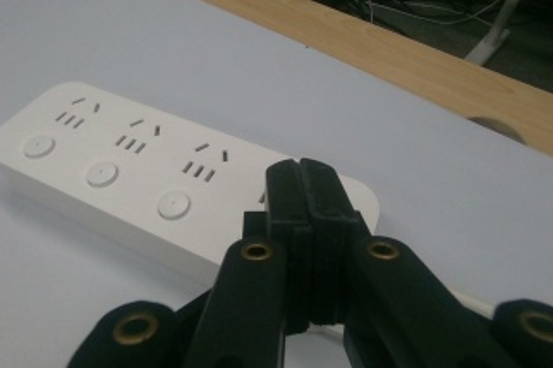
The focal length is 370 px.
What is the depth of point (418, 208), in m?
0.205
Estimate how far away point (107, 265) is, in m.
0.184
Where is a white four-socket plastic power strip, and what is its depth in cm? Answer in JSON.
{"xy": [141, 181], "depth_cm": 17.7}
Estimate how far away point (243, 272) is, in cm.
6.7
